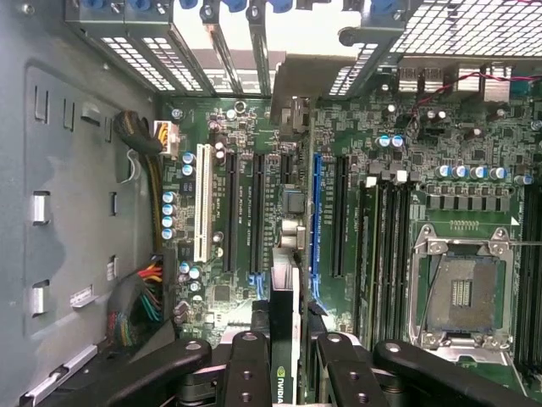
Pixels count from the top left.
Question: Camera-to-pixel [115, 37] range? Answer in a sentence.
Answer: Pixel [115, 37] sits about 15.9 cm away.

Question: Looking at this photo, what's the depth of the gpu at [287, 304]? Tell me briefly.
Answer: About 12.7 cm from the camera.

Question: delta depth the bare CPU socket at [466, 288] vs pixel [84, 343]? Tell me briefly.
Answer: About 8.0 cm further away.

Question: How far is pixel [330, 205] from me, looking through this camera? Answer in a sentence.
Answer: I'd say 25.1 cm.

